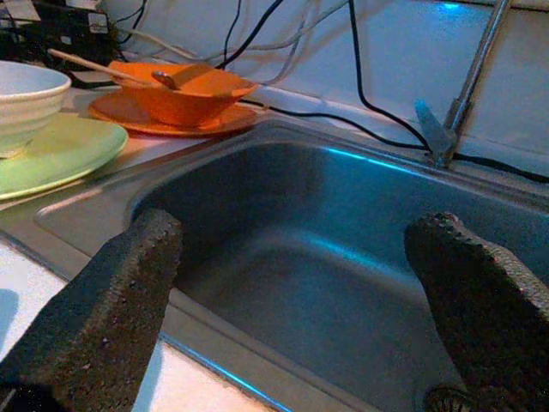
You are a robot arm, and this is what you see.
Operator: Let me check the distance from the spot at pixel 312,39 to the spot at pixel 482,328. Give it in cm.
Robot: 55.5
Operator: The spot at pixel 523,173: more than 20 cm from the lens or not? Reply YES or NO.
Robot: YES.
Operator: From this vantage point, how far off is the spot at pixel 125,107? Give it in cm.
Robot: 47.4
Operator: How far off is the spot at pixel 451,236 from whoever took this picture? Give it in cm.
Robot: 8.3
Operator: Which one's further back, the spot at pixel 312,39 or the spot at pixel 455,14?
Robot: spot at pixel 312,39
